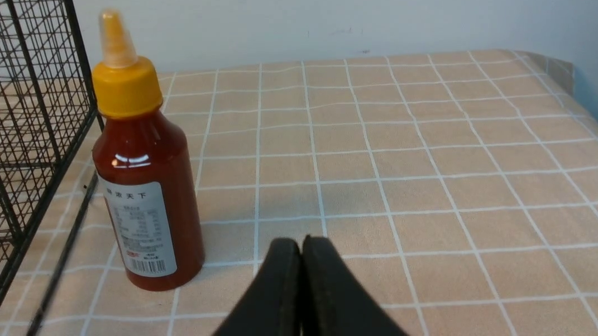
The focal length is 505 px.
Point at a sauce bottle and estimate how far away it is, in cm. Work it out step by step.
Location: (147, 180)
Edge pixels: (93, 162), (185, 137)
Size in the image = √((185 - 93)² + (162 - 137)²) = 95 px
Physical size ≈ 5.0 cm
Distance from the camera = focal length · physical size / size in the image = 505 · 5.0 / 95 = 26.6 cm
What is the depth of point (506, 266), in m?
0.32
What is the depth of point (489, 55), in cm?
56.7
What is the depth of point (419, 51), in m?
0.60
